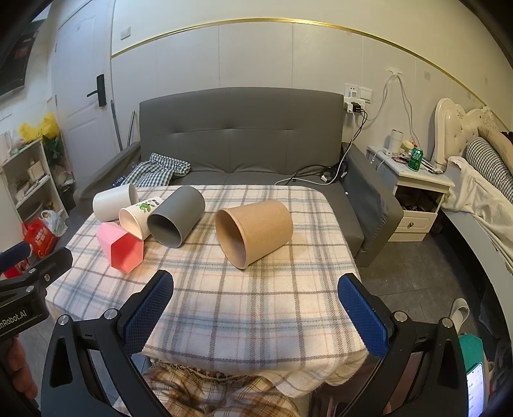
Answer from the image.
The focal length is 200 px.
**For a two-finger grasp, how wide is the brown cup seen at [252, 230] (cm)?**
Best guess: 7.5cm.

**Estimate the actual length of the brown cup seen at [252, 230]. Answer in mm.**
around 118mm

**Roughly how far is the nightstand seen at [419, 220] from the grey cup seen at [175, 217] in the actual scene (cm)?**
Roughly 125.8cm in a straight line.

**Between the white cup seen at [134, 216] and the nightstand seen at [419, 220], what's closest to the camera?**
Looks like the white cup.

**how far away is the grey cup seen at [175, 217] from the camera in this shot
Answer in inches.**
11.3in.

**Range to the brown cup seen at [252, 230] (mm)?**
Its depth is about 245mm.

